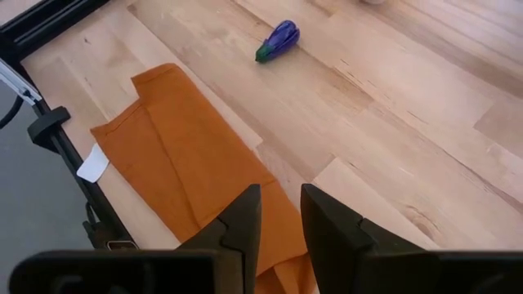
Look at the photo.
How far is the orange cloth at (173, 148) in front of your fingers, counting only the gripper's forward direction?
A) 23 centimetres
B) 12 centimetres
A
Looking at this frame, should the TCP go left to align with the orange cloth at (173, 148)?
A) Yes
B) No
A
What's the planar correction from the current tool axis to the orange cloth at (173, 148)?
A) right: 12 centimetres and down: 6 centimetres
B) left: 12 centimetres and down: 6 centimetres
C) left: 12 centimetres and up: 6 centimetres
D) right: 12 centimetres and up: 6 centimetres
B
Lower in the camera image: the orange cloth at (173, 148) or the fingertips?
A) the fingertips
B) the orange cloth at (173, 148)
A
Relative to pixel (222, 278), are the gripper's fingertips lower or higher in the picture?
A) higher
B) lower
A
